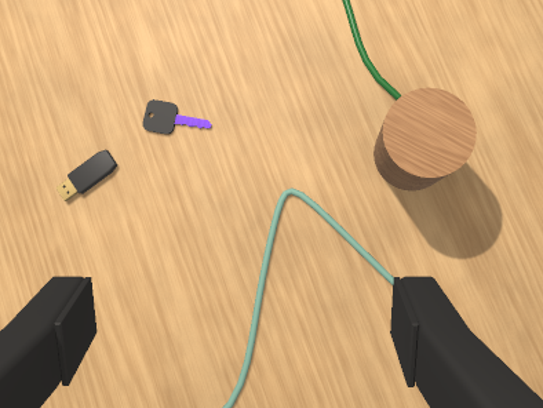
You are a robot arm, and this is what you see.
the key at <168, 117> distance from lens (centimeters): 41.4
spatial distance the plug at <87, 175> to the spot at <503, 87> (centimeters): 29.8
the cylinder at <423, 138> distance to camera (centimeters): 31.8
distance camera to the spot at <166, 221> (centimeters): 41.3
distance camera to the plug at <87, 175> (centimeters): 41.4
